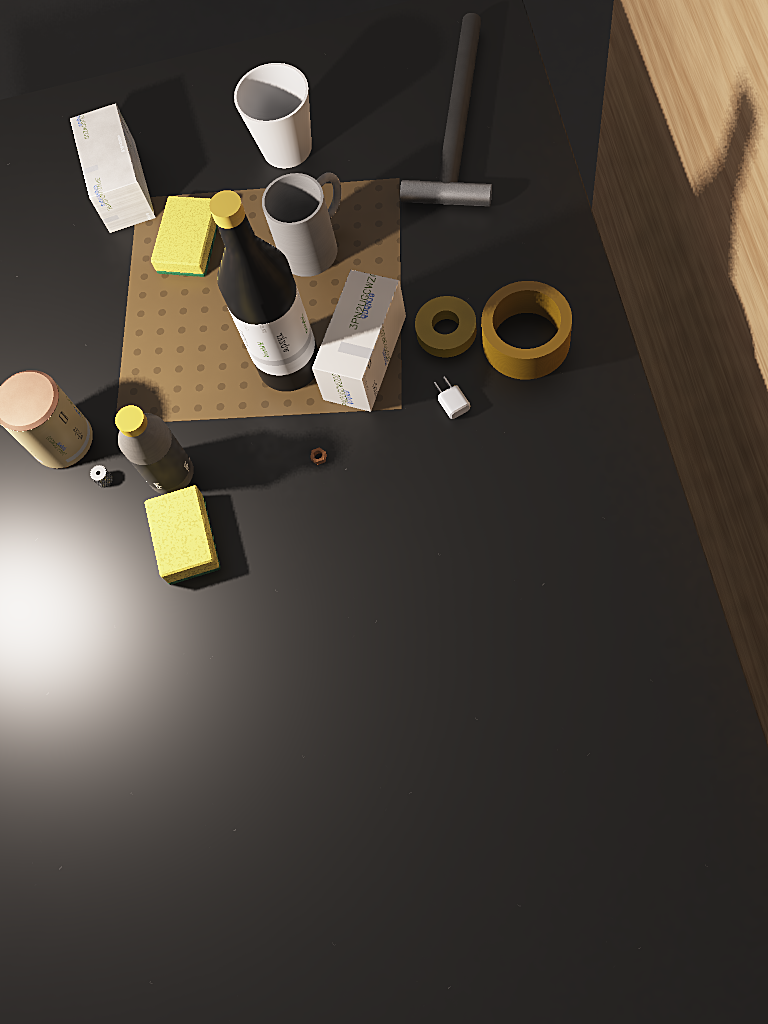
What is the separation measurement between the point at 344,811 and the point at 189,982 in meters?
0.217

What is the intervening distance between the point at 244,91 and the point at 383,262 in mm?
273

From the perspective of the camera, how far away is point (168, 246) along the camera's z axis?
131.3 centimetres

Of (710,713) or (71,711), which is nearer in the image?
(710,713)

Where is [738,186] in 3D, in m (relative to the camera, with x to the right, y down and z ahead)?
(0.400, -0.368, 1.207)

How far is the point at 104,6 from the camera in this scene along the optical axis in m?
2.472

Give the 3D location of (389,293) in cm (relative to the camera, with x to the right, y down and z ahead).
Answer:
(0.6, -24.4, 119.4)

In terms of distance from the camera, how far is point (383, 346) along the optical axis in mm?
1207

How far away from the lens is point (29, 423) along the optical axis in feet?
3.771

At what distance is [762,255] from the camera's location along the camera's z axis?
1181mm

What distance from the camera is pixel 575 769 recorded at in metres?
1.061

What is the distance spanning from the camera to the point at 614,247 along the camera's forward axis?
1.868 metres

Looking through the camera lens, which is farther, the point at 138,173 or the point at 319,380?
the point at 138,173

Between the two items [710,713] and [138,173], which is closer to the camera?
[710,713]

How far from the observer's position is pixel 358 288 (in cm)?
120.1

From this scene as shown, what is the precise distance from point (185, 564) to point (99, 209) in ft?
1.582

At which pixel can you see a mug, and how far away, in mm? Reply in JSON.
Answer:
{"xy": [310, 234], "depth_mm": 1234}

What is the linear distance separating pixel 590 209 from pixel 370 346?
346mm
